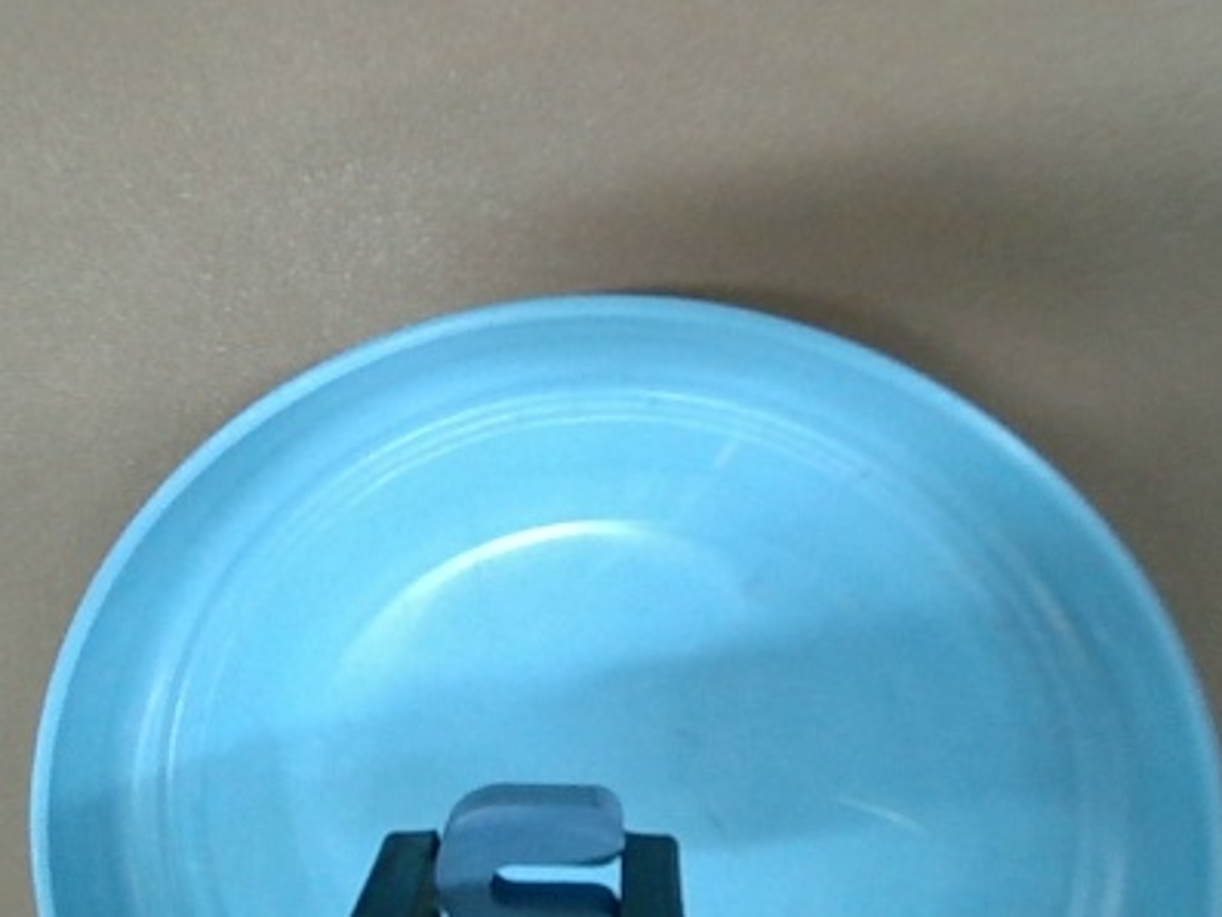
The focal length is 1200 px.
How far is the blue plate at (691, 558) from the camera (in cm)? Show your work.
Physical span: about 18.3 cm
Edge pixels: (72, 626), (1214, 745)
Span in pixels = sqrt((1214 - 72)^2 + (745 - 626)^2) = 1148 px
Distance from the camera = focal length * physical span / span in pixels = 1200 * 18.3 / 1148 = 19.1 cm
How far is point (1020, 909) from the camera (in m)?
0.21
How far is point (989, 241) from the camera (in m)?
0.20
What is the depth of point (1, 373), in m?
0.22
